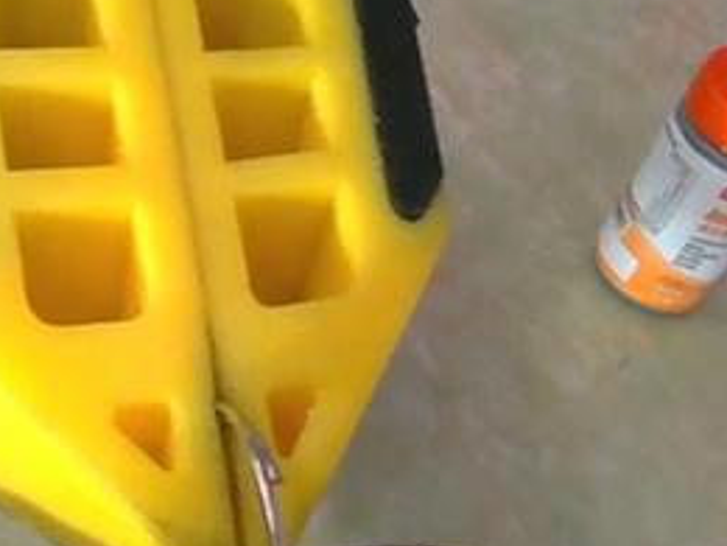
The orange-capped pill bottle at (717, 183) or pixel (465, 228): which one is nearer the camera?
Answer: The orange-capped pill bottle at (717, 183)
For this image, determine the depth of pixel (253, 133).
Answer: 102mm
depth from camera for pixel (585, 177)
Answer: 529mm
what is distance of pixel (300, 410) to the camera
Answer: 96mm
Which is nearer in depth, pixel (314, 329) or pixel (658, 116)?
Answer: Pixel (314, 329)
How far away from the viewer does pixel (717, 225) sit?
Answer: 434mm
